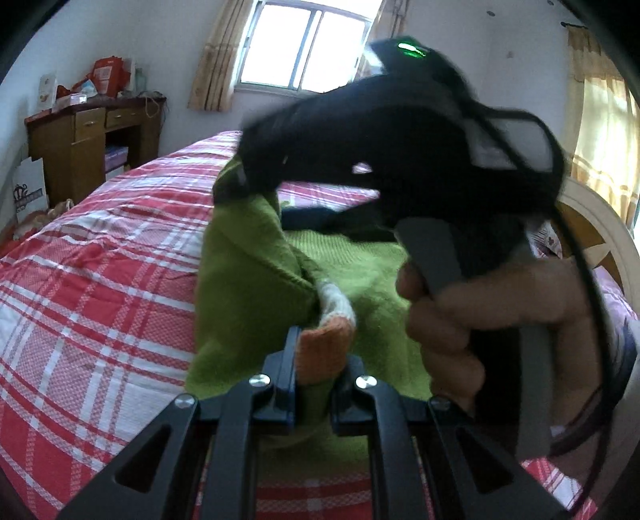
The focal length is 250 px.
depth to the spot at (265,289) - 13.9 cm.
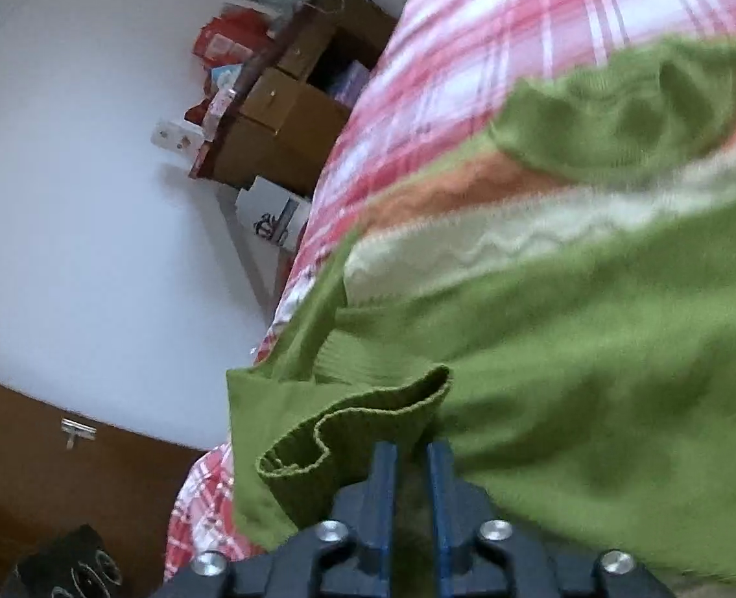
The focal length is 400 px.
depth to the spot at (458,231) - 19.7 cm.
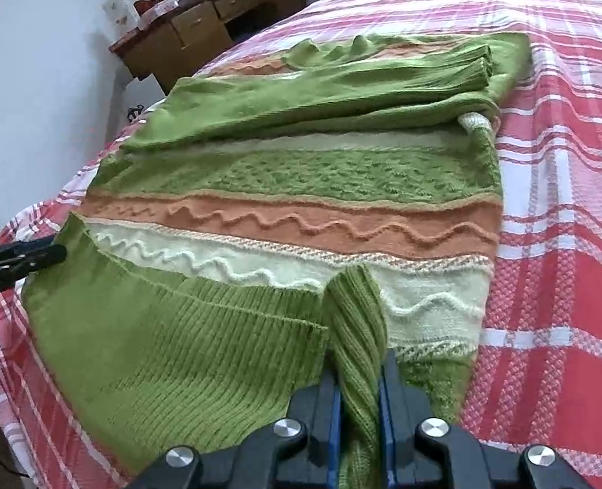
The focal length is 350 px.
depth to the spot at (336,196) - 17.9 cm.
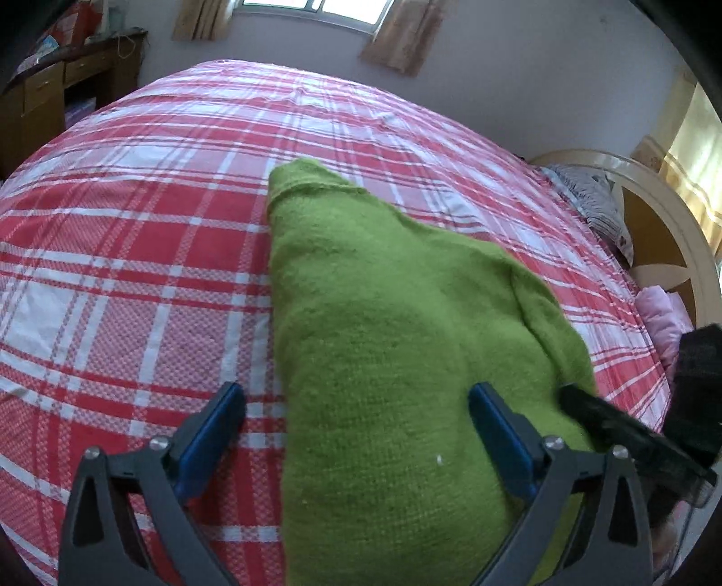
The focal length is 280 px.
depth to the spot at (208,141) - 21.8 cm.
